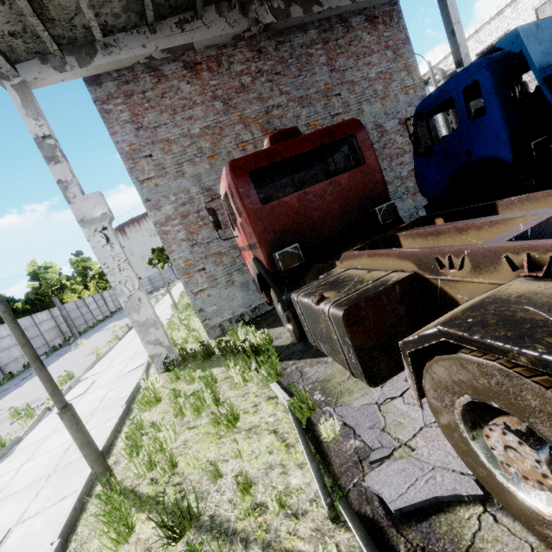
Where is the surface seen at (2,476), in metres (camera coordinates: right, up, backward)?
(-5.34, -3.91, -5.38)

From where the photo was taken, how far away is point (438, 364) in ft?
5.96

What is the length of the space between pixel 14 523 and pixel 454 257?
641cm

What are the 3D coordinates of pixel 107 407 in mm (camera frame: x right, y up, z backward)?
(-4026, -3140, -6590)

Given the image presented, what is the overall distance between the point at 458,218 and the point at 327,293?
2.02 metres

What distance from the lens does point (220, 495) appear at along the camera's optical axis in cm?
290

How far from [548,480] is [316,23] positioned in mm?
11795

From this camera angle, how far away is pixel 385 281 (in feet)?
8.54

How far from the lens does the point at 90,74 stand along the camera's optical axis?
22.6 feet

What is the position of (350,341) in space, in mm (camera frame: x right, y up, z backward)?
(651, -568, -2408)

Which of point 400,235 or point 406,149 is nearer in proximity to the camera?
point 400,235

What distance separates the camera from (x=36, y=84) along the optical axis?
6516 millimetres

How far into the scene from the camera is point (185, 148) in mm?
8016

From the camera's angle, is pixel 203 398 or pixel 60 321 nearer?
pixel 203 398

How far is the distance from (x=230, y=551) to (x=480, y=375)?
8.09 ft

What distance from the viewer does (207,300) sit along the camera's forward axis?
8414 millimetres

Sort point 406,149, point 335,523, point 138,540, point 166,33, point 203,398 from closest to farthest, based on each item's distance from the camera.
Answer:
1. point 335,523
2. point 138,540
3. point 203,398
4. point 166,33
5. point 406,149

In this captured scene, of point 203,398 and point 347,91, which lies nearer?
point 203,398

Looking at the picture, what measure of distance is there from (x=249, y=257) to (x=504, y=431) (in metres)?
5.07

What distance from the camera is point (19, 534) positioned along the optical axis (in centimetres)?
360

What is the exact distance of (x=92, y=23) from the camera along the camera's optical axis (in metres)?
5.97

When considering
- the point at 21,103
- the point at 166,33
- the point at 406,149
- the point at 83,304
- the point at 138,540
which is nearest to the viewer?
the point at 138,540

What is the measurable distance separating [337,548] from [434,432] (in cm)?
129
